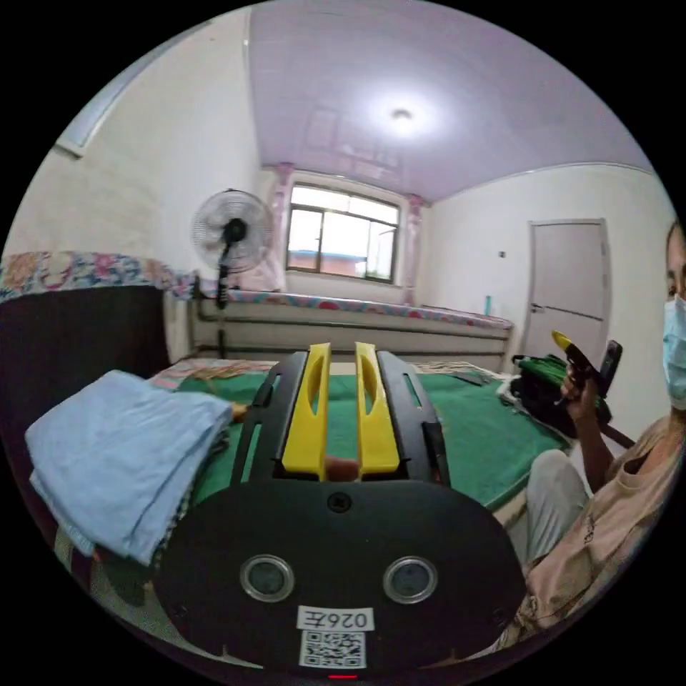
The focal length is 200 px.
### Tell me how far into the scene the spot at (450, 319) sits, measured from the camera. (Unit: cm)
roughly 199.8 cm

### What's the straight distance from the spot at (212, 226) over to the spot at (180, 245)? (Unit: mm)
roughly 503 mm

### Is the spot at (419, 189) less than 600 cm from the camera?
yes

